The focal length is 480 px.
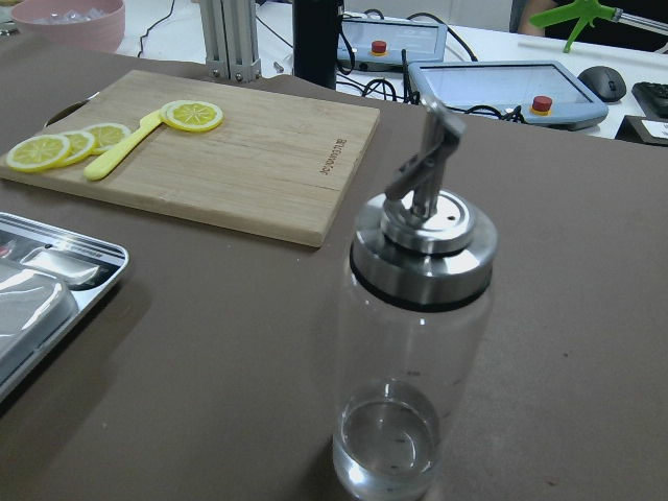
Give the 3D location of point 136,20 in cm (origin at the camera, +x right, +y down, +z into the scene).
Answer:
(-47.6, -54.8, 115.3)

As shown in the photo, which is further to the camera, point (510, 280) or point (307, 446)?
point (510, 280)

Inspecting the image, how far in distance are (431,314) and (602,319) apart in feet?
0.848

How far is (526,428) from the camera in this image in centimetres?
29.3

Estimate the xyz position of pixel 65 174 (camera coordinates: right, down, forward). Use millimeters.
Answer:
(-249, -68, 444)

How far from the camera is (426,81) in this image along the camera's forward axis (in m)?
0.847

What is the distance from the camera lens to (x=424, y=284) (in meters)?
0.158

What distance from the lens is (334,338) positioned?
338 mm

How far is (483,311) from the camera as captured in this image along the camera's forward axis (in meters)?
0.173

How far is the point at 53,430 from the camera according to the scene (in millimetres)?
281

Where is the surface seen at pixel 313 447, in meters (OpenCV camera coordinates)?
(-0.013, 0.115, 0.279)

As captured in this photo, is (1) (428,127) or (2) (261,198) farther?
(2) (261,198)

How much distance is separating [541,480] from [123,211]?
0.385 metres

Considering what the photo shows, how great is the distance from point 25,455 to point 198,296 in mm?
142

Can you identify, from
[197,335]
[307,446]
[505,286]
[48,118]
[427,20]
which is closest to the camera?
[307,446]

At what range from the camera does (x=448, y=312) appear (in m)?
0.164

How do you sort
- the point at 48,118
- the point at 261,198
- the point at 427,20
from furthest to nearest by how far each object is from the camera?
the point at 427,20
the point at 48,118
the point at 261,198

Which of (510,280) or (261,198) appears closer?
(510,280)

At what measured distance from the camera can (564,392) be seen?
311 millimetres

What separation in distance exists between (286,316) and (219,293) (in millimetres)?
56

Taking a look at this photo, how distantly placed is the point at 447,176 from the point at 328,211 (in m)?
0.149

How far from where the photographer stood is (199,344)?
330 mm

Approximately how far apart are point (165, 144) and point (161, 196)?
0.301 feet
